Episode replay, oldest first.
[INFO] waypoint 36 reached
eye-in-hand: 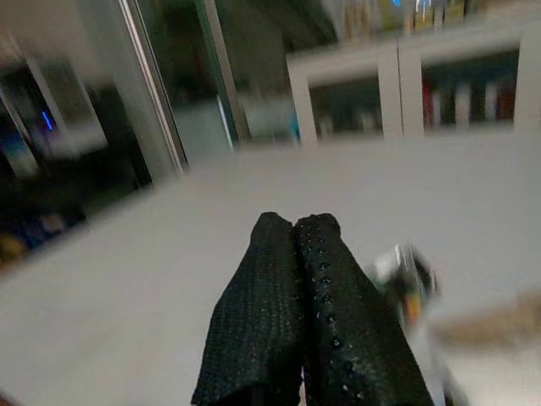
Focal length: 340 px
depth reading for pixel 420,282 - 26.6 cm.
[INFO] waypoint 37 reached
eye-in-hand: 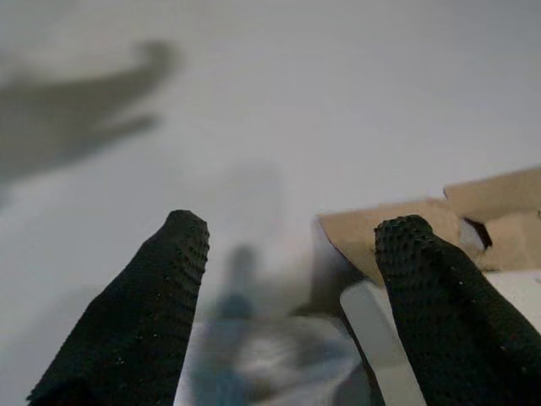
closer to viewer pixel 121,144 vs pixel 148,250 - Pixel 148,250.
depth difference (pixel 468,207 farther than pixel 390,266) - 8.1 cm.
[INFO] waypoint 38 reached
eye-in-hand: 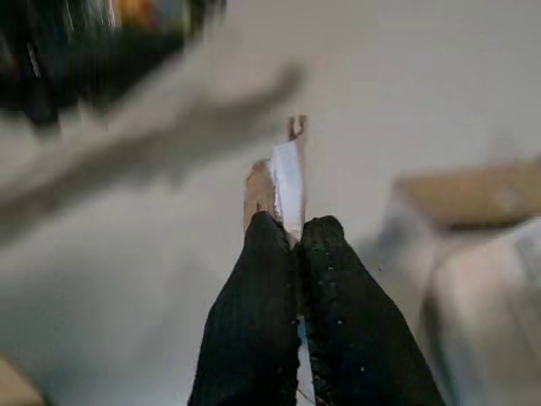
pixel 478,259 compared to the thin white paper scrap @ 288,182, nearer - The thin white paper scrap @ 288,182.
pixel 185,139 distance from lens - 23.7 cm.
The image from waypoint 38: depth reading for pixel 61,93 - 16.1 cm.
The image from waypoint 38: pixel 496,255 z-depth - 12.7 cm.
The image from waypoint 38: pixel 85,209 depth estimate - 21.8 cm.
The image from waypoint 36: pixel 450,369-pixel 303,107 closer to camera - Pixel 450,369.
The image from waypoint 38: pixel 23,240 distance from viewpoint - 21.4 cm.
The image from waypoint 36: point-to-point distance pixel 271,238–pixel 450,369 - 17.1 cm.
